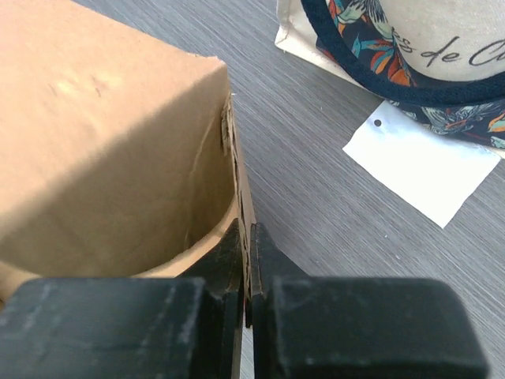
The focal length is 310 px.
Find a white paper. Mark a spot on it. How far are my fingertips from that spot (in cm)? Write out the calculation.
Where the fingertips would meet: pixel (247, 226), depth ≈ 14.9 cm
White paper: pixel (434, 171), depth ≈ 30.6 cm
Ahead = object depth - fingertip depth = 30.6 - 14.9 = 15.7 cm
Right of the fingertips ≈ 18.3 cm
Down from the fingertips ≈ -3.5 cm
Straight-line distance = √(ahead² + right² + down²) = √(15.7² + 18.3² + (-3.5)²) = 24.4 cm
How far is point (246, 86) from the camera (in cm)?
36.5
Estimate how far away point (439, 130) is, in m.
0.283
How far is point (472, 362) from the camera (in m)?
0.029
